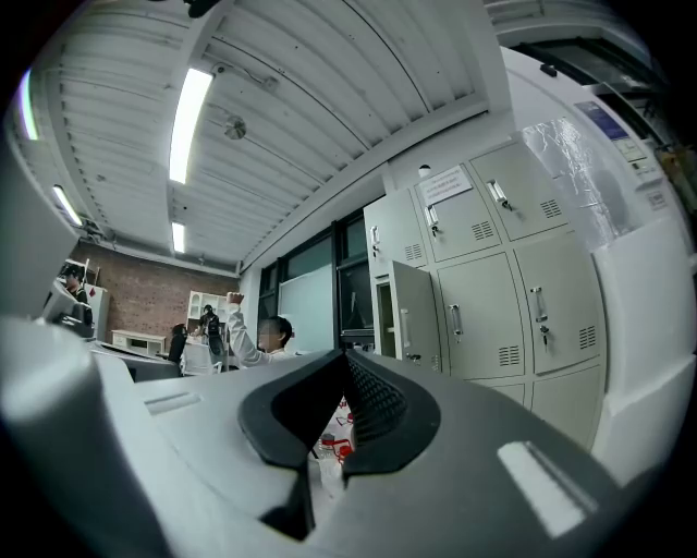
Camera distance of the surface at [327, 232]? about 2.50 metres
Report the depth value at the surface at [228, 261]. about 3.85 metres
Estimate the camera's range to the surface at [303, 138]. about 1.37 metres
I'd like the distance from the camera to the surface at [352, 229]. about 2.27 metres
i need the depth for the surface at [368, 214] about 0.90 metres
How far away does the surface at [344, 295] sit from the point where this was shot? about 2.01 metres
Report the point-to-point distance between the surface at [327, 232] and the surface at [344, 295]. about 1.08 metres
